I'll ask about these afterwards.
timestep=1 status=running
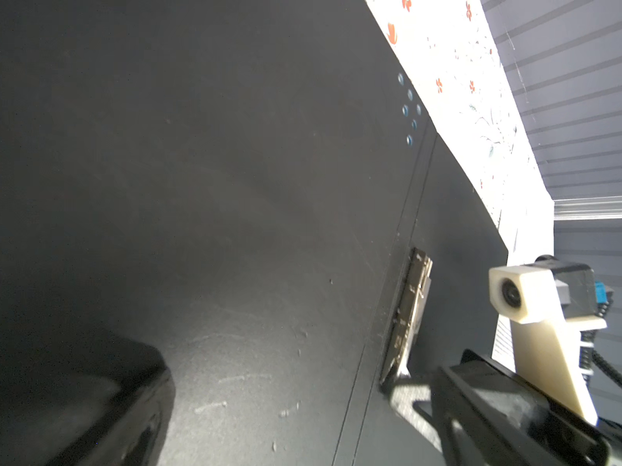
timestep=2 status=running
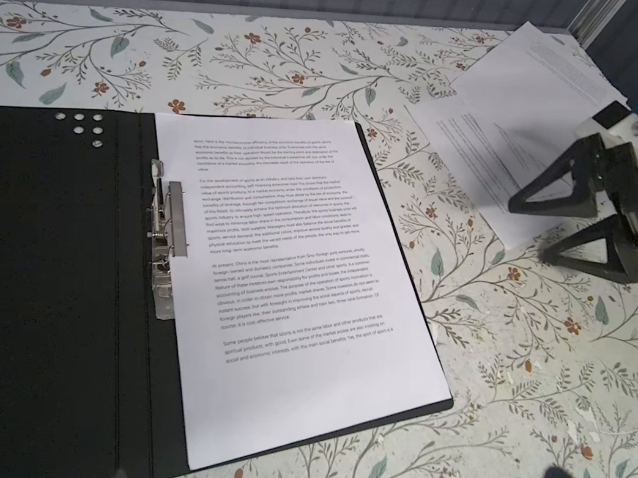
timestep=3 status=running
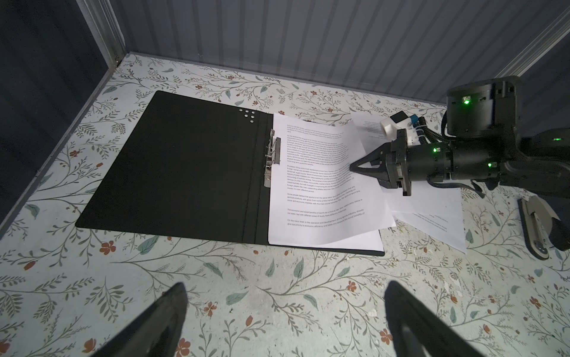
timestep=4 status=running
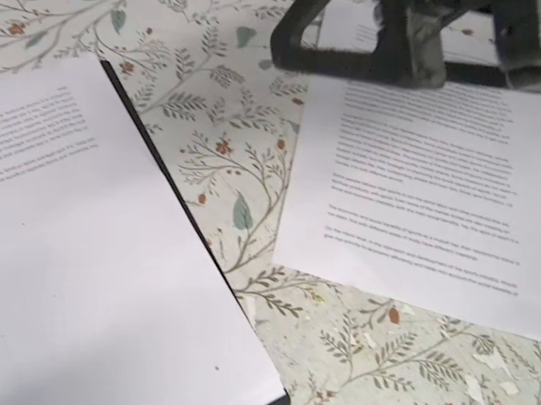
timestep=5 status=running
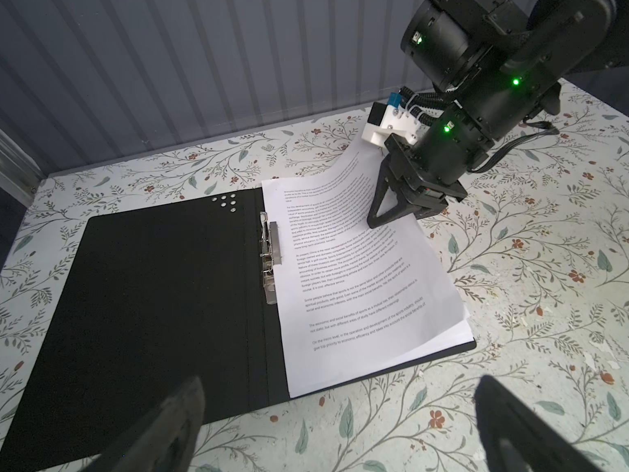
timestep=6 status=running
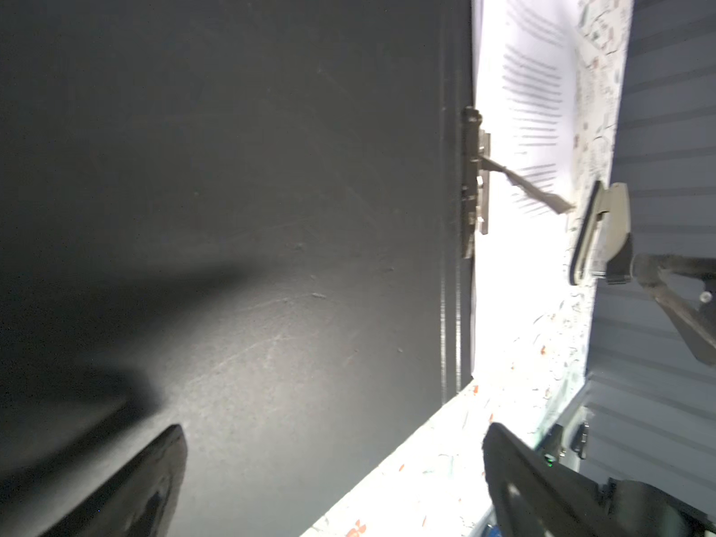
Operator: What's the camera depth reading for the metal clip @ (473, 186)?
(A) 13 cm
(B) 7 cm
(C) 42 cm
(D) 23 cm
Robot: (D) 23 cm
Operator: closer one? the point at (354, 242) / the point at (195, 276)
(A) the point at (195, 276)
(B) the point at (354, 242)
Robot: (A) the point at (195, 276)
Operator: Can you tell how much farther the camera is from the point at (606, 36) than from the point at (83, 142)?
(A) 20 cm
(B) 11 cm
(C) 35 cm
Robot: (C) 35 cm
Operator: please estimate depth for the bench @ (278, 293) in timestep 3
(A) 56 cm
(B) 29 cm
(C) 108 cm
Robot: (B) 29 cm
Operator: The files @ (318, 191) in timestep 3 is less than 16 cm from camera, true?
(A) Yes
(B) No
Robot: (B) No
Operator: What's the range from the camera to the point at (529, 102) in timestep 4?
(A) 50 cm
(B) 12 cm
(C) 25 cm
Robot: (A) 50 cm
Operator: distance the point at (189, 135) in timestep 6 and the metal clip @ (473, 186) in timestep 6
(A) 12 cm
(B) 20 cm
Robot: (B) 20 cm
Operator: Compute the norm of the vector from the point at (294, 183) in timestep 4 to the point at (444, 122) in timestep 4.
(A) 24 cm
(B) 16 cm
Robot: (B) 16 cm
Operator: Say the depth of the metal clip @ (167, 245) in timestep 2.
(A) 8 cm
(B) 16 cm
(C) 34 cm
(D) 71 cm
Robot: (C) 34 cm
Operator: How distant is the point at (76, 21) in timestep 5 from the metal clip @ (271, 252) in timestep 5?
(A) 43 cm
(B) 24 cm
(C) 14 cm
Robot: (A) 43 cm
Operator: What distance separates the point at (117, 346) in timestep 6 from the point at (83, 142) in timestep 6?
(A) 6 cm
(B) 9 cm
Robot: (A) 6 cm
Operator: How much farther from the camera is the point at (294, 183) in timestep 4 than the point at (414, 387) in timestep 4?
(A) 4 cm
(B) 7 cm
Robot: (B) 7 cm
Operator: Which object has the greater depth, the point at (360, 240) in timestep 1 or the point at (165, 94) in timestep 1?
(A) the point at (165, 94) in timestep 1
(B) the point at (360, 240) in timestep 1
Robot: (B) the point at (360, 240) in timestep 1
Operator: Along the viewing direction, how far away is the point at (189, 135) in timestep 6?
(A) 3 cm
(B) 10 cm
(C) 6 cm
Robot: (B) 10 cm
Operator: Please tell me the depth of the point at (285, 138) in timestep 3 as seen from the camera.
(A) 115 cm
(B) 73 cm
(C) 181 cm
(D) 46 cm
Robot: (D) 46 cm
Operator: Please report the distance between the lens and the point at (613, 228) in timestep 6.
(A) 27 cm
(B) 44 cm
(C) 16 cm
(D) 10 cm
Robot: (B) 44 cm
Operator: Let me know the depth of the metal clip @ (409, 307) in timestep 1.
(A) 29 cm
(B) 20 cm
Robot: (B) 20 cm
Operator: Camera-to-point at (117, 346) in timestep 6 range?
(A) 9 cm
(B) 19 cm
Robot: (A) 9 cm
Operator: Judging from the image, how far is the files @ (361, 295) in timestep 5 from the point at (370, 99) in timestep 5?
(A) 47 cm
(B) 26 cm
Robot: (A) 47 cm
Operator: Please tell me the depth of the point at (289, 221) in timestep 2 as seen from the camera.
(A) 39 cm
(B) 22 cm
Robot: (A) 39 cm
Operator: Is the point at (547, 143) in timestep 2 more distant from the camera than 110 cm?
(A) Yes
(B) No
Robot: (B) No
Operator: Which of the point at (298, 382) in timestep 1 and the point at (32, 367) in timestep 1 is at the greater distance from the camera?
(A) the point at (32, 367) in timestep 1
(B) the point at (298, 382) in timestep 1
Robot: (B) the point at (298, 382) in timestep 1
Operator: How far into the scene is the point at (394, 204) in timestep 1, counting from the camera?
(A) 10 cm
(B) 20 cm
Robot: (B) 20 cm
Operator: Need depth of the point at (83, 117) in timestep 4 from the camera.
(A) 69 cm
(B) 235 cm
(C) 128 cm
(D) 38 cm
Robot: (D) 38 cm
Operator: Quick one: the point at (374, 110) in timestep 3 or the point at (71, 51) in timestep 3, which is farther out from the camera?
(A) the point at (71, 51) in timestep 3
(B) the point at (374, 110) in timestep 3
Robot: (B) the point at (374, 110) in timestep 3
